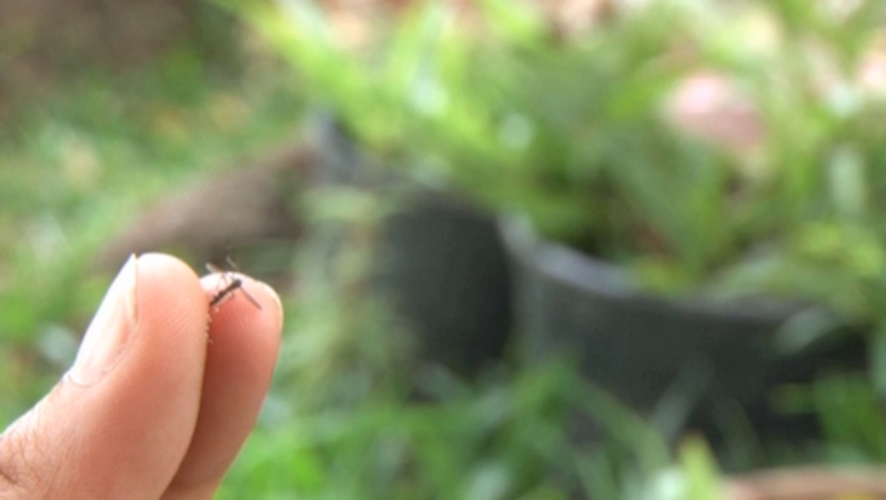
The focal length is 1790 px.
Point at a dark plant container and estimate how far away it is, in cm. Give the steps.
Location: (659, 339)
Opposite edges: (513, 287), (859, 365)
Size in pixels = √((859 - 513)² + (365 - 287)²) = 355 px
True size ≈ 27.0 cm
Distance from the camera = focal length × true size / size in pixels = 1790 × 27.0 / 355 = 136.1 cm
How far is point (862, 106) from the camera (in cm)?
132.8
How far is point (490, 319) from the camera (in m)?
1.793
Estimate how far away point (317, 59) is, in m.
1.525
